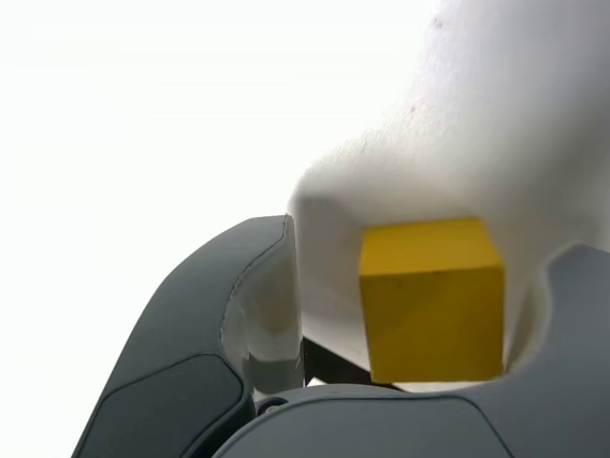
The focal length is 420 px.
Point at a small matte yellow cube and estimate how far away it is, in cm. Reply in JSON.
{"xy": [434, 299], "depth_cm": 12.1}
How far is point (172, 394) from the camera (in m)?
0.070
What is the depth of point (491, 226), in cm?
14.8
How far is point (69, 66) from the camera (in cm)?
15.5
